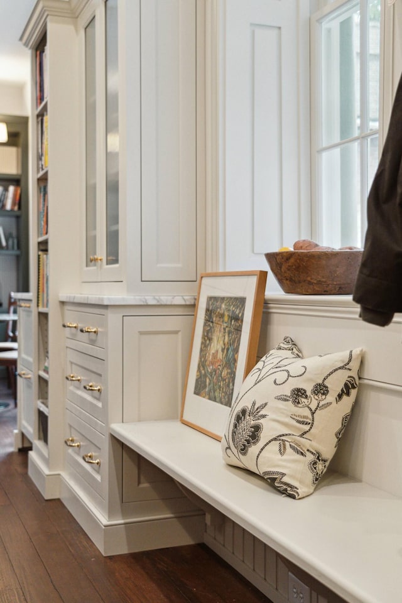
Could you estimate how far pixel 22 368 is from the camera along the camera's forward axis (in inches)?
159

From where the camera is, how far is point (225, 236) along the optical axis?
8.45 ft

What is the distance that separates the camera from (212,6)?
2.58 meters

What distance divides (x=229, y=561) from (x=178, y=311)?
3.09ft

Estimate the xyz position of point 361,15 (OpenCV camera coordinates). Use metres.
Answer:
(0.56, -1.01, 2.34)

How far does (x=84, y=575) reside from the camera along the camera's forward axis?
2.28 meters

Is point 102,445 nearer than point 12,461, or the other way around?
point 102,445

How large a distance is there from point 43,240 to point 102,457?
1.37 metres

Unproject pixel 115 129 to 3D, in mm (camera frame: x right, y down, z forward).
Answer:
(-352, -709, 2732)

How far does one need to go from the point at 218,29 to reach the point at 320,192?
2.41ft

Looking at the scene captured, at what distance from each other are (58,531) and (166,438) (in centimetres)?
82

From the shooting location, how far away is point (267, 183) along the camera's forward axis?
8.61 ft

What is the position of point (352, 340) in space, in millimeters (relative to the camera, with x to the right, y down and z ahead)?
(402, 104, 1760)

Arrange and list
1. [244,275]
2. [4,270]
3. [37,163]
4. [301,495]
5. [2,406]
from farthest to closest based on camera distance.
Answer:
[4,270] > [2,406] > [37,163] > [244,275] > [301,495]

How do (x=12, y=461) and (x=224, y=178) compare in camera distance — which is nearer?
(x=224, y=178)

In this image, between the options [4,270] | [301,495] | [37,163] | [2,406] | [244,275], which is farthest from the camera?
[4,270]

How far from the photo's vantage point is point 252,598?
2127 millimetres

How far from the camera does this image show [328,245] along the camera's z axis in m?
2.56

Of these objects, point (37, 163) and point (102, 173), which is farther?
point (37, 163)

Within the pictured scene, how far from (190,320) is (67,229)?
3.15 ft

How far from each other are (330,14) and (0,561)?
2373mm

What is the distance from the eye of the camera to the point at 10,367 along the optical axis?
604 centimetres

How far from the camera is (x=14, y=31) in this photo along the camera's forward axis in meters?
5.11
